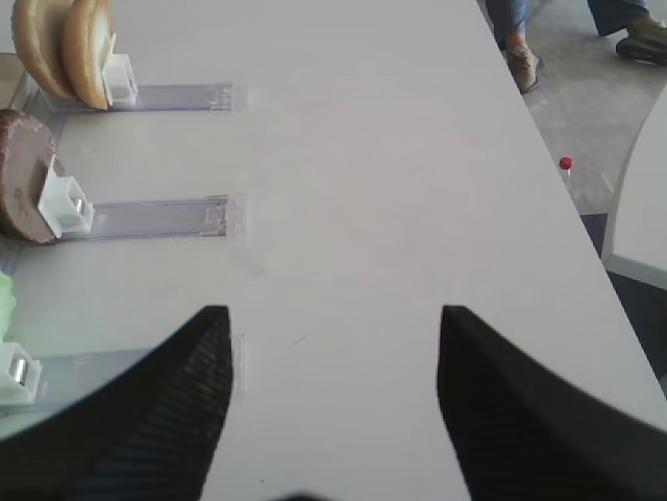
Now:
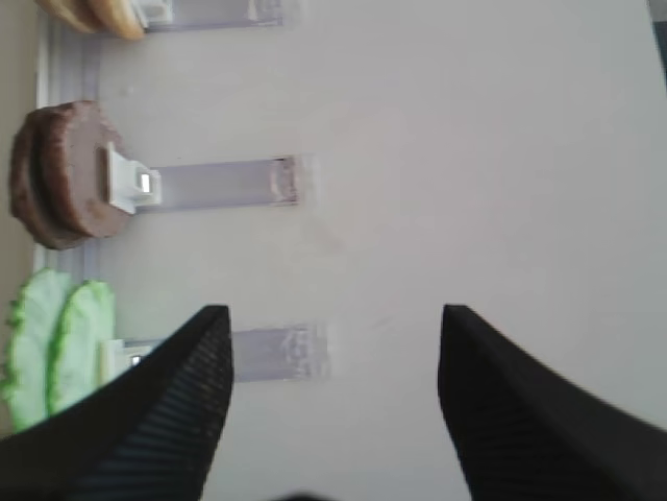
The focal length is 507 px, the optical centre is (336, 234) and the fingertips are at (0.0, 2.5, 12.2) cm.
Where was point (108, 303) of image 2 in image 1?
[7, 302]
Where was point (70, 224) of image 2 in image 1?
out of view
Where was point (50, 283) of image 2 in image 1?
out of view
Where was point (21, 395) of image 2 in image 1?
out of view
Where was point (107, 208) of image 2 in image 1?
[34, 212]
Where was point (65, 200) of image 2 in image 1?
out of view
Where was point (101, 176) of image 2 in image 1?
[36, 187]
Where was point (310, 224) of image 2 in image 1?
[236, 255]
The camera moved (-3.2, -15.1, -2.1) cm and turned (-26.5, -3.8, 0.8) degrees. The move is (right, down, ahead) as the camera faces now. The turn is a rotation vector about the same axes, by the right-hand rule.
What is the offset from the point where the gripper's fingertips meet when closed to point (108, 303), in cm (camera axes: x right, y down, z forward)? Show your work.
Same point in image 1: (7, 302)
Lens distortion: small
With the camera's turn undone = (7, 302) rotated by (26.5, 3.8, -0.8) degrees = (39, 67)
Parallax in y = 67 - 303 = -236 px
Pixels from centre = 67 - 234 = -167 px
Depth = (focal length · move down - pixels from centre · move ahead) / parallax = (507 · (-15.1) - (-167) · (-2.1)) / (-236) = (-7655.7 - 350.7) / (-236) = -8006.4 / (-236) = 33.9 cm
Right of the camera = (x - centre x) · depth / focal length = (108 - 336) · 33.9 / 507 = -15.2 cm
Down from the camera = (y - centre y) · depth / focal length = (303 - 234) · 33.9 / 507 = 4.6 cm
Offset = (right, down, depth) - fingertips = (-15.2, 4.6, 33.9) - (0.0, 2.5, 12.2) = (-15.2, 2.1, 21.7) cm
Between the fingers? no
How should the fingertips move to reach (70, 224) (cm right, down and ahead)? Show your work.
Same point in image 1: out of view, so can't triangulate
Depth by eye ≈ 30.6 cm
Right of the camera ≈ -15.9 cm
Down from the camera ≈ -0.6 cm
Offset = (right, down, depth) - fingertips = (-15.9, -0.6, 30.6) - (0.0, 2.5, 12.2) = (-15.9, -3.1, 18.4) cm
Between the fingers? no
